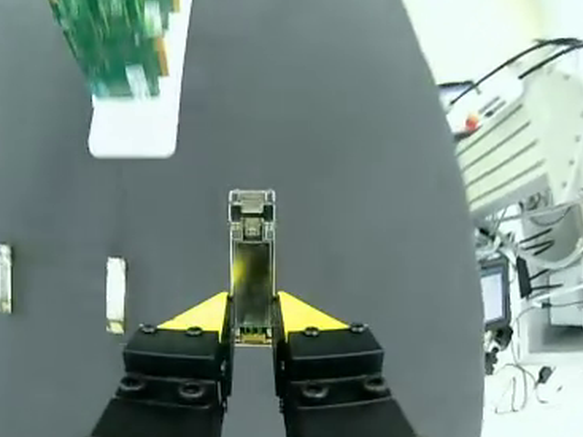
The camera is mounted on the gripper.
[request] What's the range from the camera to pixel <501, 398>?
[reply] Its depth is about 106.4cm.
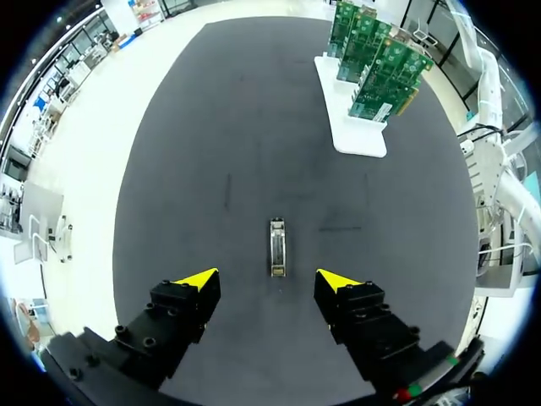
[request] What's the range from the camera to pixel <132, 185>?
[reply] Its depth is about 20.1cm.
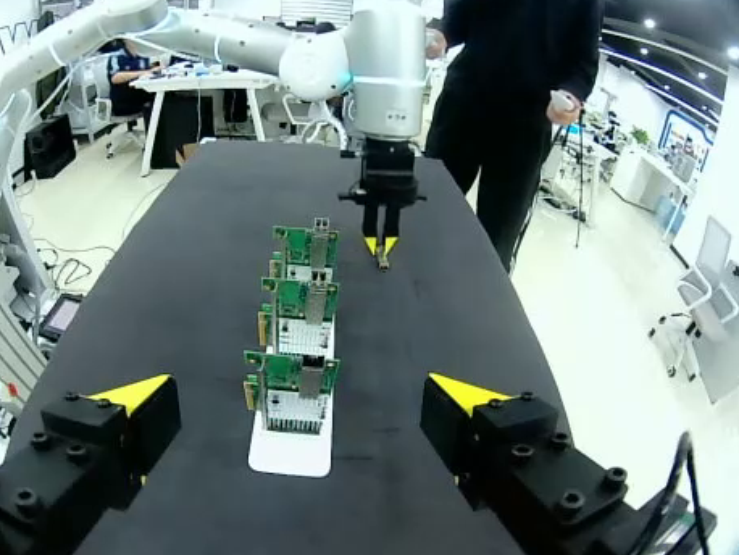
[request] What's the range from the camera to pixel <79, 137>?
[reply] Its depth is about 261.3cm.
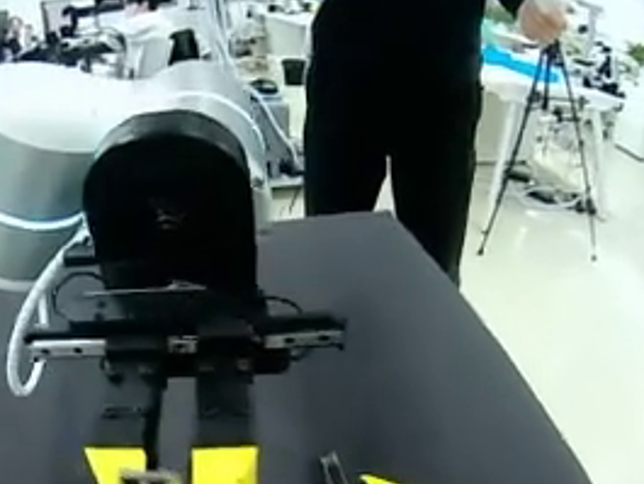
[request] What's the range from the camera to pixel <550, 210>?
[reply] Its depth is about 287.2cm.
